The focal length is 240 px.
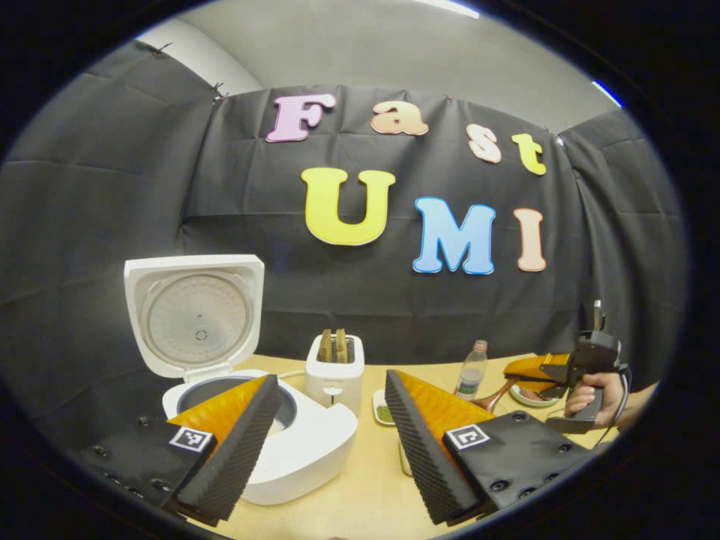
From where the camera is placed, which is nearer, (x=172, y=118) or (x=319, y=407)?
(x=319, y=407)

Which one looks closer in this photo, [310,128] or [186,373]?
[186,373]

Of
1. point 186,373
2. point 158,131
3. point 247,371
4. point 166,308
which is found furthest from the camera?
point 158,131

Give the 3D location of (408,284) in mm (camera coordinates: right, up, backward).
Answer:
(181, -61, -874)

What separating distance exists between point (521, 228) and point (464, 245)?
0.296 meters

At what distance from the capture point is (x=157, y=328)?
0.265m

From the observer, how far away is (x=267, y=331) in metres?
0.855

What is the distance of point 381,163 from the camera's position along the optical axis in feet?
2.771

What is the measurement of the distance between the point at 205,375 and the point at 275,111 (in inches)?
45.93

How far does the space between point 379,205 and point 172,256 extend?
0.835 meters

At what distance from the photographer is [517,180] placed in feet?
2.641

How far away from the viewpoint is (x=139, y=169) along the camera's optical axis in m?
0.489

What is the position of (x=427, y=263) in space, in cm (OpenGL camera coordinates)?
(25.4, 2.7, -86.6)

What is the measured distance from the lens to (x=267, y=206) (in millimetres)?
825

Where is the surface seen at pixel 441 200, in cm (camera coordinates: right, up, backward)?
(31.8, 29.8, -84.7)

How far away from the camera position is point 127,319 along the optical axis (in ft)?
1.636

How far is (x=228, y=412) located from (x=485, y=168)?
110.8cm

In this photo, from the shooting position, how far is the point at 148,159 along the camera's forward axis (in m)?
0.513

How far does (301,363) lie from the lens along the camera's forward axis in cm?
77.9

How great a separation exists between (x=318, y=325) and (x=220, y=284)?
1.854 ft

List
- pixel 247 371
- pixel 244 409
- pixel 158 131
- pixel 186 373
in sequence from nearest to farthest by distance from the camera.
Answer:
pixel 244 409, pixel 186 373, pixel 247 371, pixel 158 131

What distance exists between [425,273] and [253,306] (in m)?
0.637

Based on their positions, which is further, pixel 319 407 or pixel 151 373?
pixel 151 373
